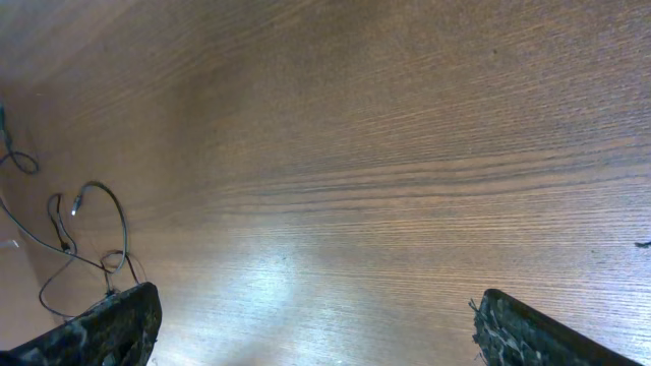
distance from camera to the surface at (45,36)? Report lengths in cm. about 51.6 centimetres
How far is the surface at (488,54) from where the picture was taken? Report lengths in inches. about 8.7 inches
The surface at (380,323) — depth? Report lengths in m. about 0.321 metres
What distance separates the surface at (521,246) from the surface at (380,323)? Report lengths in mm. about 151 millimetres
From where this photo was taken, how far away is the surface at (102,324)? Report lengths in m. about 0.070 metres
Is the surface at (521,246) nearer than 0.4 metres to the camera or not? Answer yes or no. yes
